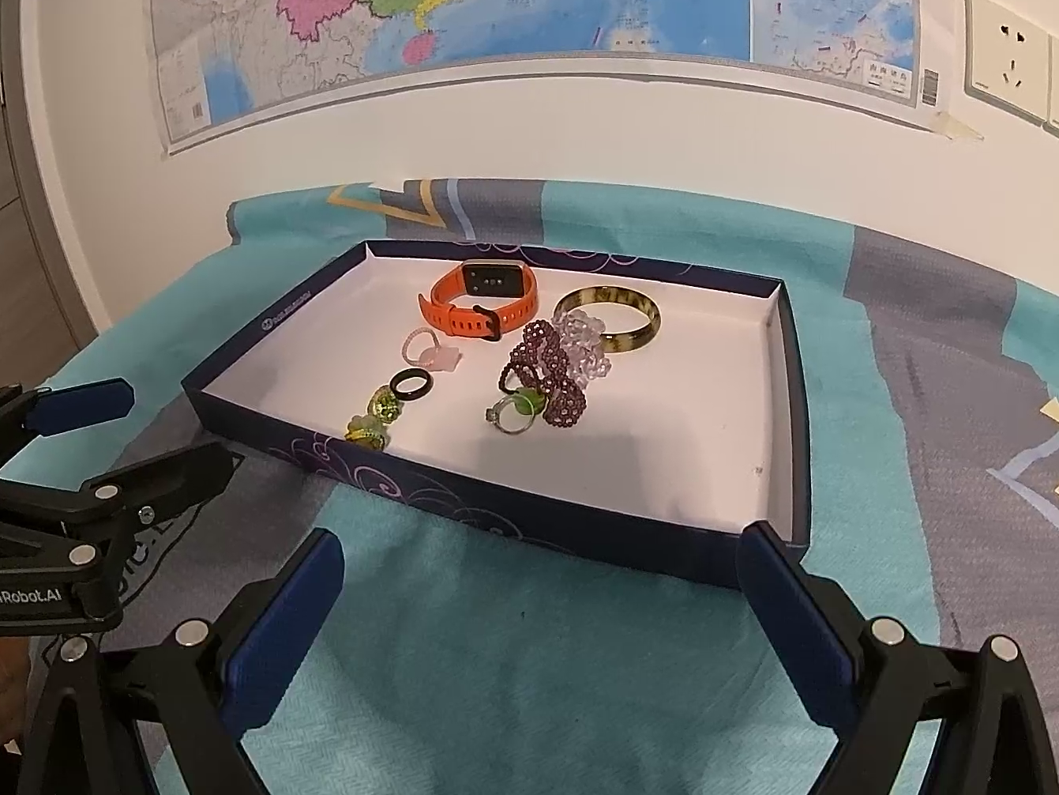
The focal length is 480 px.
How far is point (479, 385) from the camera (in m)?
0.244
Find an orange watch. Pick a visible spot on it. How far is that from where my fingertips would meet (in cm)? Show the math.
Where the fingertips would meet: at (540, 530), depth ≈ 12.9 cm
Orange watch: at (497, 279), depth ≈ 30.4 cm
Ahead = object depth - fingertip depth = 30.4 - 12.9 = 17.5 cm
Right of the fingertips ≈ -2.7 cm
Down from the fingertips ≈ -11.2 cm
Total distance = √(ahead² + right² + down²) = √(17.5² + (-2.7)² + (-11.2)²) = 21.0 cm
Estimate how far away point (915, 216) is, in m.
0.277
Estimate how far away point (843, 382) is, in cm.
22.8
